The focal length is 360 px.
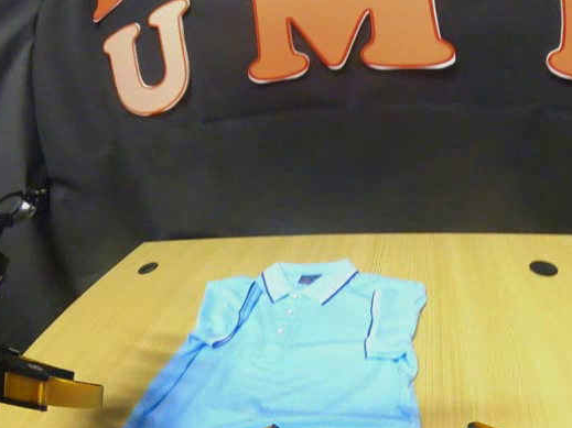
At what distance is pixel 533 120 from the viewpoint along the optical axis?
468 millimetres

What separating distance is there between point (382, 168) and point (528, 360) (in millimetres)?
435

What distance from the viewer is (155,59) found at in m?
0.644

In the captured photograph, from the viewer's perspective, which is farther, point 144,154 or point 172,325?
point 144,154

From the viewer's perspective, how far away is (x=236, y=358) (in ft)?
1.338

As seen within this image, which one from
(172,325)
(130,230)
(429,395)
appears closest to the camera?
(429,395)

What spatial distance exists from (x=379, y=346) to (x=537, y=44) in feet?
1.900

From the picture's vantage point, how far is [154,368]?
0.423 metres

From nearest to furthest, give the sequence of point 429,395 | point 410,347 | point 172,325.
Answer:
point 429,395 → point 410,347 → point 172,325

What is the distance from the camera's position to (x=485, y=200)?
577 mm

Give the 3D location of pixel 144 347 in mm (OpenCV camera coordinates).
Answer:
(-226, 212, 476)

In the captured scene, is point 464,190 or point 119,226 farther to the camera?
point 119,226

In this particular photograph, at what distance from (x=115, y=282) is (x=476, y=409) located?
0.747 m

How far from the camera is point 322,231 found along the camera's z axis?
2.395 feet

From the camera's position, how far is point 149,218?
33.90 inches

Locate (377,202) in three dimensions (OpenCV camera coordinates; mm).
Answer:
(171, -26, 656)

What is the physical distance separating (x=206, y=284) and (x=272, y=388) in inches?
12.57

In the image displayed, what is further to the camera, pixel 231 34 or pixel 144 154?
pixel 144 154

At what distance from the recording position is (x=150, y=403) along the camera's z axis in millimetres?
343

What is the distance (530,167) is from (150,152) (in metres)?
0.771

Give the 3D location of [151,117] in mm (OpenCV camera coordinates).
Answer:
(-299, -247, 710)

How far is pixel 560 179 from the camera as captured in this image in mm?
496

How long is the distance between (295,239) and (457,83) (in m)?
0.472
